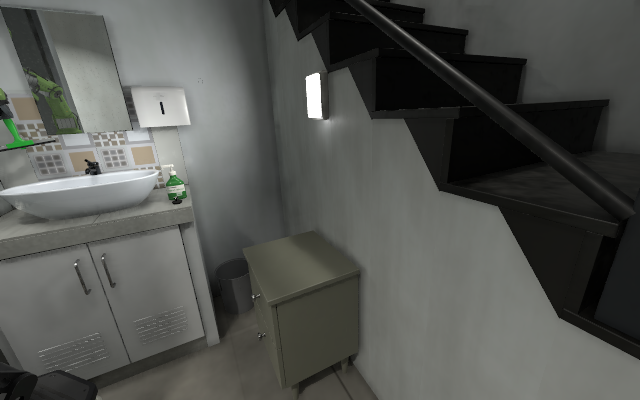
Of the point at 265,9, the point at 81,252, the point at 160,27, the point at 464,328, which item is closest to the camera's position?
the point at 464,328

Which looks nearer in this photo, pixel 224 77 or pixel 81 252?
pixel 81 252

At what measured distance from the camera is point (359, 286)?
3.492ft

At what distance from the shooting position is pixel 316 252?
1.147 meters

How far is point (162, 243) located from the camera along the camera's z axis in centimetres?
113.5

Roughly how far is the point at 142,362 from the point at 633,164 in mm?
1979

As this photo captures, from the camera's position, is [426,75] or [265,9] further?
[265,9]

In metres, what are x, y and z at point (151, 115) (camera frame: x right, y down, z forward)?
(-0.822, -0.412, 1.266)

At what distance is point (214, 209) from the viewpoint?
163.3cm

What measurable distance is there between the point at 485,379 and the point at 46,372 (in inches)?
63.05

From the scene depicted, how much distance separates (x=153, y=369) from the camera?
1.280 m

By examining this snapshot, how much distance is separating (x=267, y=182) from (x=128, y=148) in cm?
76.8

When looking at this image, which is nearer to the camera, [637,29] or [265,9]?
[637,29]

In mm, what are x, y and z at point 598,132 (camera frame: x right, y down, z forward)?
(938, -227, 875)

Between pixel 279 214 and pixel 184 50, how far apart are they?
3.588 ft

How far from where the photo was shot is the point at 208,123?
1492 millimetres

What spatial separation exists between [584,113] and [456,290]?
714mm

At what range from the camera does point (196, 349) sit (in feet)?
4.478

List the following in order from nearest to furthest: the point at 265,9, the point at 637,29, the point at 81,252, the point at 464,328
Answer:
the point at 464,328 < the point at 637,29 < the point at 81,252 < the point at 265,9

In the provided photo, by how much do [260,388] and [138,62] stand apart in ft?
5.427

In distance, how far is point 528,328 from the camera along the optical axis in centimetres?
50.2

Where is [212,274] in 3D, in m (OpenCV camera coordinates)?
(-0.720, 0.499, 1.738)

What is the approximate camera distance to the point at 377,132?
789 millimetres
